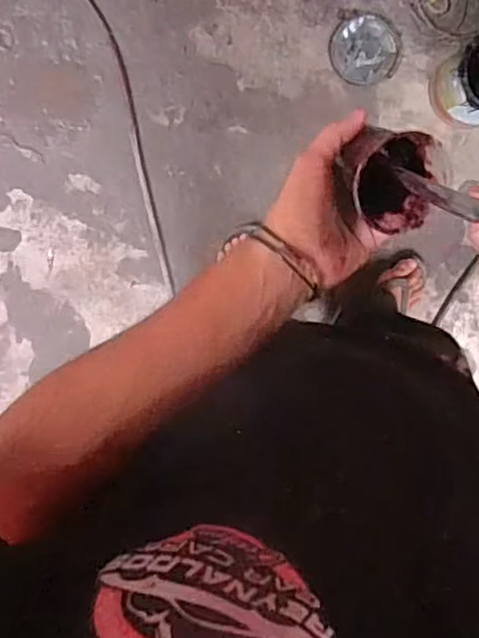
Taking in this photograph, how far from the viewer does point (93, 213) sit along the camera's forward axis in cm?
131.9

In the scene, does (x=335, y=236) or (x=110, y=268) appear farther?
(x=110, y=268)

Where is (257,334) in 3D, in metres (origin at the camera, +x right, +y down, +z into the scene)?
(0.013, 0.009, 0.443)

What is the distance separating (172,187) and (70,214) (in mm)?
213

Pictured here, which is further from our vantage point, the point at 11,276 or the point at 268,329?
the point at 11,276

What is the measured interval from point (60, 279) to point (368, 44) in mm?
807

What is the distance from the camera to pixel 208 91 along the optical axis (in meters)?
1.264

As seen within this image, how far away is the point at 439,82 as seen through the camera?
120.7 centimetres

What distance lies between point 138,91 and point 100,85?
75 millimetres

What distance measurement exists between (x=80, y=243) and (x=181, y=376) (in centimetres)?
98.3

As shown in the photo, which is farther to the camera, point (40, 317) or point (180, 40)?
point (40, 317)

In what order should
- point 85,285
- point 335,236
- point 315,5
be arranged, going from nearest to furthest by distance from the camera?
point 335,236, point 315,5, point 85,285

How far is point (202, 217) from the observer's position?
4.358 feet

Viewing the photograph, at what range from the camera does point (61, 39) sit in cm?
122.9

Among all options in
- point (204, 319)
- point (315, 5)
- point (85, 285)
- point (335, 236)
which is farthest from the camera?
point (85, 285)

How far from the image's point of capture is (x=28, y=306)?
53.64 inches

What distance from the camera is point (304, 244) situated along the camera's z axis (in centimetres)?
44.3

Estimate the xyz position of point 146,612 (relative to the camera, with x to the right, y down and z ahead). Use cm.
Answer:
(-2.9, 9.5, 23.0)

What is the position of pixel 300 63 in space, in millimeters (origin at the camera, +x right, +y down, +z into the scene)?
(124, -533, 1247)

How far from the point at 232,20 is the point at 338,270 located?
3.150 ft

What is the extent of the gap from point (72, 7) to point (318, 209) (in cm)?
101.4

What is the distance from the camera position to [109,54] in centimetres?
123.8

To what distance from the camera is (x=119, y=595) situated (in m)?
0.240
